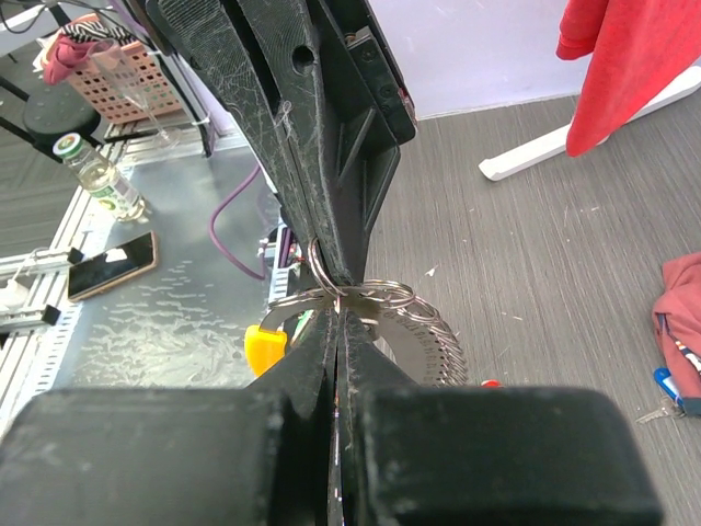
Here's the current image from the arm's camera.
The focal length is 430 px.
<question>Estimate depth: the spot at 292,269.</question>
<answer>0.651 m</answer>
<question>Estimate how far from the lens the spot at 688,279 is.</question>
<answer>0.490 m</answer>
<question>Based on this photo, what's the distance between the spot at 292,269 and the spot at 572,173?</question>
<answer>0.439 m</answer>
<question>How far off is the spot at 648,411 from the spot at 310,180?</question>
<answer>0.487 m</answer>
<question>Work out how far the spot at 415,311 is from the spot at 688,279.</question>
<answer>0.499 m</answer>
